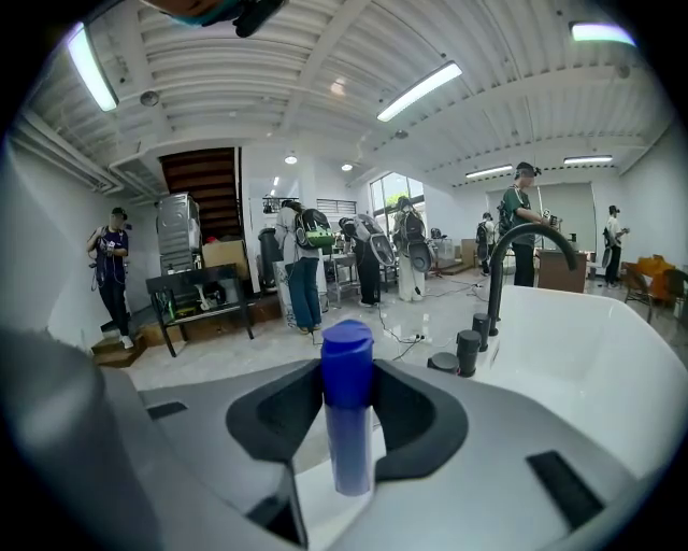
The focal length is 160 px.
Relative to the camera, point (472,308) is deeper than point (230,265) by 0.30 m.
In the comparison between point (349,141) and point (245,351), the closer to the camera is point (245,351).
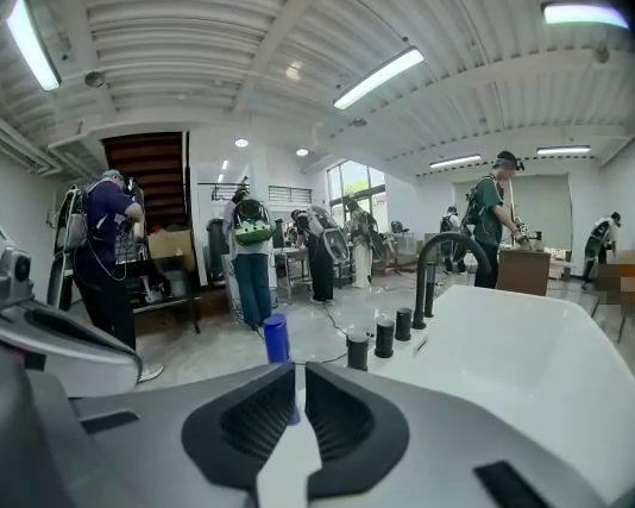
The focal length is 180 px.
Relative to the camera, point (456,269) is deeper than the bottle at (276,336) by 3.64 m.
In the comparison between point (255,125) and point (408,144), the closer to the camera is point (255,125).
